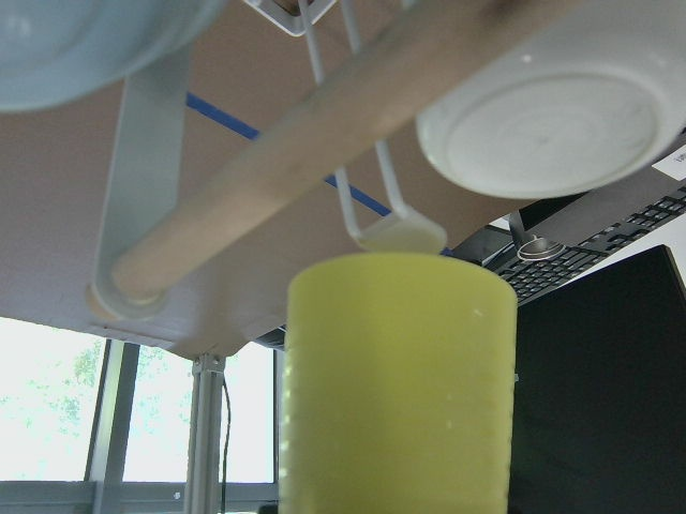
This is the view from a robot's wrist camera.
Distance (the wooden rod at x=322, y=162, point x=527, y=334): 49 cm
relative depth point x=527, y=334 wrt the white prong at x=403, y=230: 38 cm
spatial distance the white prong at x=403, y=230 to point x=154, y=266: 7 cm
depth reading for the wooden rod at x=322, y=162: 8 cm
real distance point x=590, y=230 to point x=524, y=123: 48 cm
point x=154, y=266 depth value: 11 cm
deeper object, point x=638, y=494 vs point x=524, y=123: point x=638, y=494
camera range to point x=645, y=180: 46 cm
